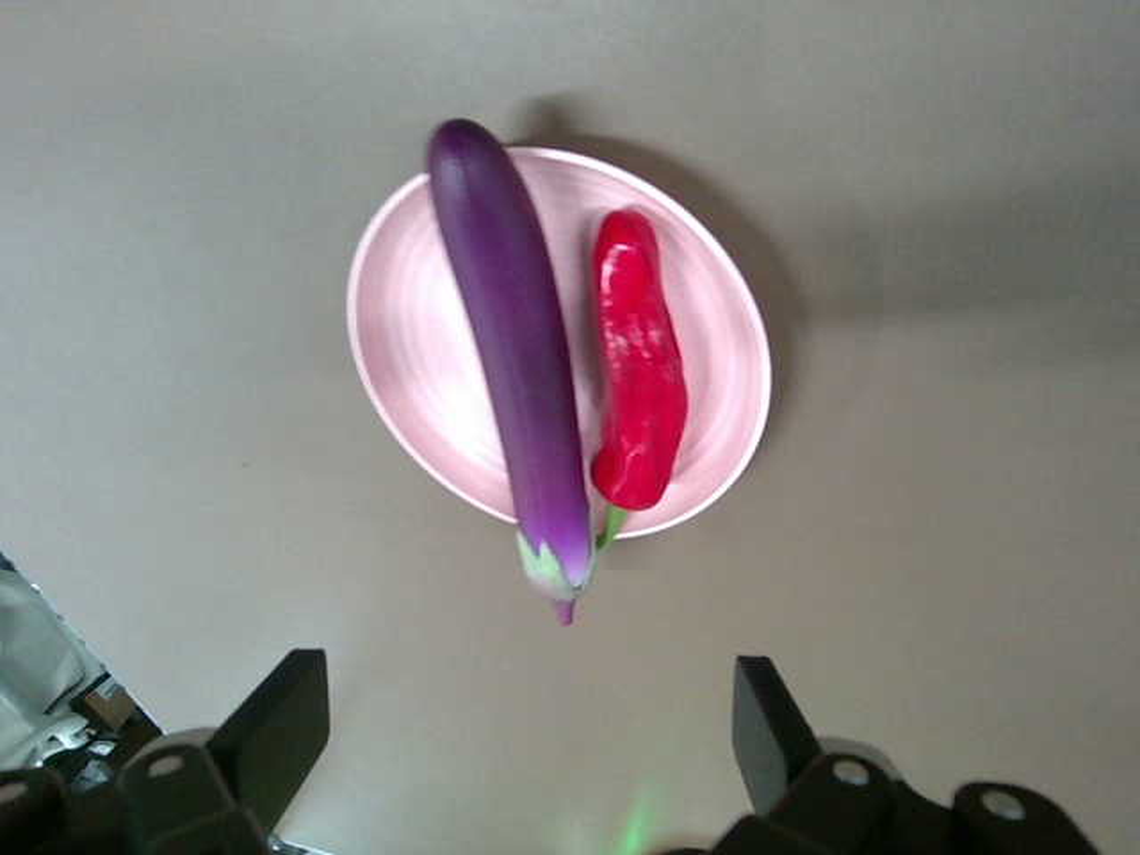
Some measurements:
### Trimming the image from the bottom edge upward, which of the purple eggplant at pixel (485, 209) or the red chili pepper at pixel (647, 401) stays visible longer?
the purple eggplant

### Scanning upward from the bottom edge of the image, which of the red chili pepper at pixel (647, 401) or the purple eggplant at pixel (485, 209) do you hit first?
the red chili pepper

